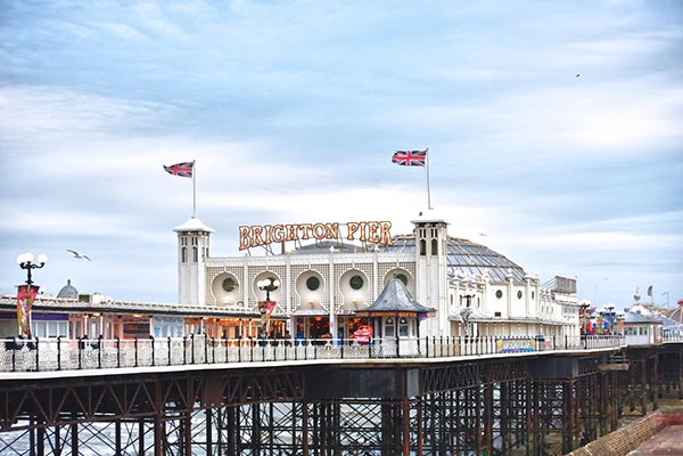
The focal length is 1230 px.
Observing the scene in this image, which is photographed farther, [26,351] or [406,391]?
[406,391]

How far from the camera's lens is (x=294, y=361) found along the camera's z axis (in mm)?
58500

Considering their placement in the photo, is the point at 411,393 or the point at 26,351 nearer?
the point at 26,351

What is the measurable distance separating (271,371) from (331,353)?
558 cm

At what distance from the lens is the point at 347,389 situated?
6412 cm

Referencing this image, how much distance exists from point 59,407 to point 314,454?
87.6 feet

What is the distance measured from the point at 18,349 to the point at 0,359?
3293 mm

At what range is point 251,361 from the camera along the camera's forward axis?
56.2m

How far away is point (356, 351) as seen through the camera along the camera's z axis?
6488cm

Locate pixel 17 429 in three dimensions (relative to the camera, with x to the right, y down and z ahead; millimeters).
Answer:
(-11676, 7243, 44469)

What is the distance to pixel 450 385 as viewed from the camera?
75062 millimetres

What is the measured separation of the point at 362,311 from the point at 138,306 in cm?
1466

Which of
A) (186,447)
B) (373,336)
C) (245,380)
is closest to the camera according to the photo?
(186,447)

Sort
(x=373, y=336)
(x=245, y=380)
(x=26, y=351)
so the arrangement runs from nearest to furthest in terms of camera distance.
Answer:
(x=26, y=351), (x=245, y=380), (x=373, y=336)

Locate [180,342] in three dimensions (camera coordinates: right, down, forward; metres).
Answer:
(-7.14, 5.07, 54.66)

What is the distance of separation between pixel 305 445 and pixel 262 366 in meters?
7.26

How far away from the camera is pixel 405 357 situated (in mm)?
65312

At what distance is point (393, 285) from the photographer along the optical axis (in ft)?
233

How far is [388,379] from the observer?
210ft

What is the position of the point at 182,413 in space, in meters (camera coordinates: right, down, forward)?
(-7.02, 8.18, 54.56)

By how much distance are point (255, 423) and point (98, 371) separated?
30.0 metres

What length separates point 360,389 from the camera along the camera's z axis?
6412cm

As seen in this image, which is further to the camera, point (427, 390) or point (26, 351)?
point (427, 390)
